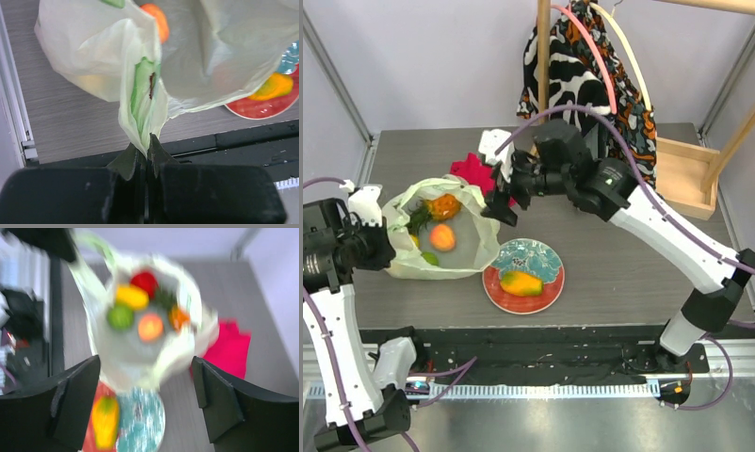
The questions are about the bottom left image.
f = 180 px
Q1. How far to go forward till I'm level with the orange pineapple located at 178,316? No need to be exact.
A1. 28 cm

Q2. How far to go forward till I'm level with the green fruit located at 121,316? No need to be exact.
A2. 29 cm

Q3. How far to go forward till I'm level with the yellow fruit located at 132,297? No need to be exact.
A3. 34 cm

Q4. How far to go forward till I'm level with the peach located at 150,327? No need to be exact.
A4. 26 cm

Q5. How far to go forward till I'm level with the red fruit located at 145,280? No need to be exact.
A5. 39 cm

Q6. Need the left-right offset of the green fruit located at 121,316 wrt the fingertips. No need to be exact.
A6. Left 8 cm

